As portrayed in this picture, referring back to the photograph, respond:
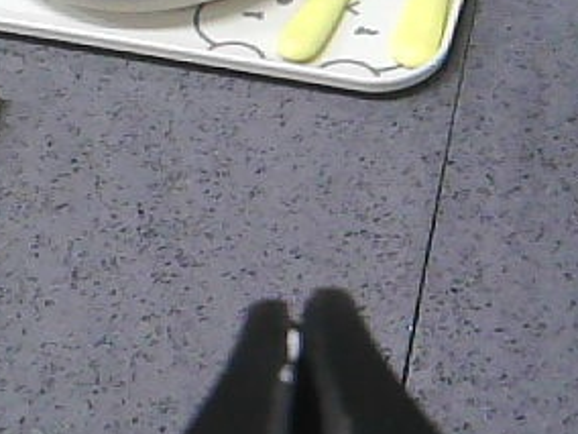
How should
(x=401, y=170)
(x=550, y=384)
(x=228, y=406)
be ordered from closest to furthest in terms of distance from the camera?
(x=228, y=406) → (x=550, y=384) → (x=401, y=170)

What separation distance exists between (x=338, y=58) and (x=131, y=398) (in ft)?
0.60

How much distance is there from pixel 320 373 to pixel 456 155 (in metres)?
0.34

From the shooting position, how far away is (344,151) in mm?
429

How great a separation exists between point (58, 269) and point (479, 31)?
0.22 m

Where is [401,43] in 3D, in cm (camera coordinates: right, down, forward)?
(5.2, -7.9, 45.6)

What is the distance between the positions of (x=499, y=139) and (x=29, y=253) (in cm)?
20.1

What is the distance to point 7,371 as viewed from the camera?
14.77 inches

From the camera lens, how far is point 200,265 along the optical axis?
1.303 ft

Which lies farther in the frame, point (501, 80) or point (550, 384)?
point (501, 80)

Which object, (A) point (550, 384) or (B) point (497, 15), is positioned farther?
(B) point (497, 15)

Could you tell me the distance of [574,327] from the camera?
37.1 cm

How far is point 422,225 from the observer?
0.40 metres

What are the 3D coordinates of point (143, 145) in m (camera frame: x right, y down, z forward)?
(-0.064, -0.031, 0.439)

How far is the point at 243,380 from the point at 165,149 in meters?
0.35

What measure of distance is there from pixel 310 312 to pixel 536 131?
1.106ft

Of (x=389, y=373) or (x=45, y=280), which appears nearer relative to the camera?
(x=389, y=373)

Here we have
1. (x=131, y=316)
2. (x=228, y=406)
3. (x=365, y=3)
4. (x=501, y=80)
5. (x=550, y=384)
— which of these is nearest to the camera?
(x=228, y=406)

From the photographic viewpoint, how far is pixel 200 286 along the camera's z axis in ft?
1.28

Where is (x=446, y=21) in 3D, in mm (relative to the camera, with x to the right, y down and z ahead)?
(74, -91, 460)

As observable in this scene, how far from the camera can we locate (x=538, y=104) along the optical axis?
438 millimetres

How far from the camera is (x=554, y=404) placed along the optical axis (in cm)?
35.3

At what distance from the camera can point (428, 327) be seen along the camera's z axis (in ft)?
1.23
